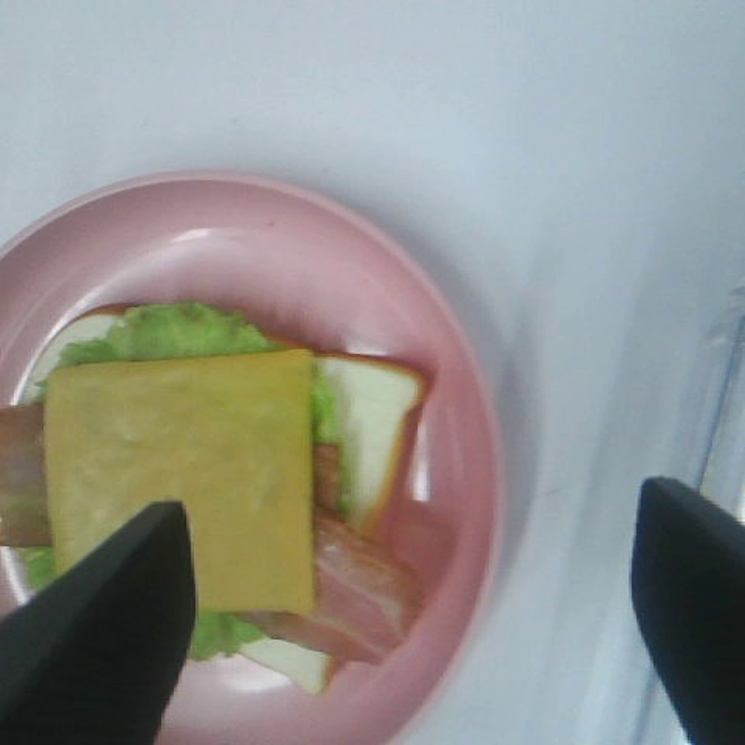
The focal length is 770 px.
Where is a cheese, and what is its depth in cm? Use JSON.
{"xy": [208, 433], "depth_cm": 24.6}
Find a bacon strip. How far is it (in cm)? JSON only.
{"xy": [368, 609], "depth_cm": 24.1}
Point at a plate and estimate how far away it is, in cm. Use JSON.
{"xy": [264, 247], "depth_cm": 27.3}
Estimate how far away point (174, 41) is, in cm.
28.7
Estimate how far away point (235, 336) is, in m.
0.253
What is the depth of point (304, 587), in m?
0.237
